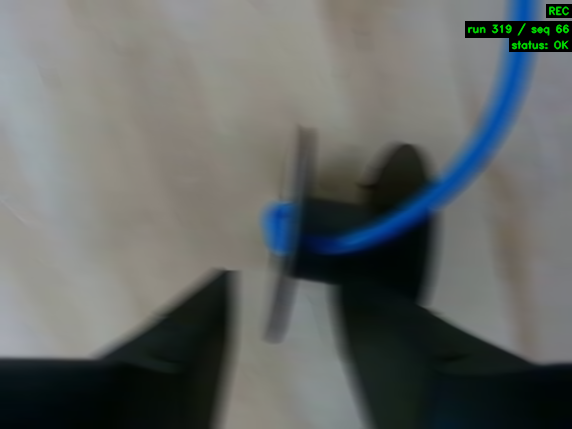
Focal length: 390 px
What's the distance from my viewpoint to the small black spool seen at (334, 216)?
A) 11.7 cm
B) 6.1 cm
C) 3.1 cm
A

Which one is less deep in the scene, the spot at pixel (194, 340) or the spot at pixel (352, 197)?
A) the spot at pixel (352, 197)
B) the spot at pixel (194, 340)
B

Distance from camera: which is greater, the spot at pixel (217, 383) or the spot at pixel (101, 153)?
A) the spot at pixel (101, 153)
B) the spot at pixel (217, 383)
A

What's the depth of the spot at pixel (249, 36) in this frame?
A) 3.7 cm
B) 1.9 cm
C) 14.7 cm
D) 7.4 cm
C

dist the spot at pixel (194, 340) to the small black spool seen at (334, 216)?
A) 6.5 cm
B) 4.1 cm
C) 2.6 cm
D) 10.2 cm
A

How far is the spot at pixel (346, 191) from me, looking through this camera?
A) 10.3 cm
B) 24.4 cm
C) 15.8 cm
C

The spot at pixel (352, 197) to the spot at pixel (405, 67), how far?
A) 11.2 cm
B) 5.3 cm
B

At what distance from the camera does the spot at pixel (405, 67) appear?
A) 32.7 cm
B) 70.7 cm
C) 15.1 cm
C

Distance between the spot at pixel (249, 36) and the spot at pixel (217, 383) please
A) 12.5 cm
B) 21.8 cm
A

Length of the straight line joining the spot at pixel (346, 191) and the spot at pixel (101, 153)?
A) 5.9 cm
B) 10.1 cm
B

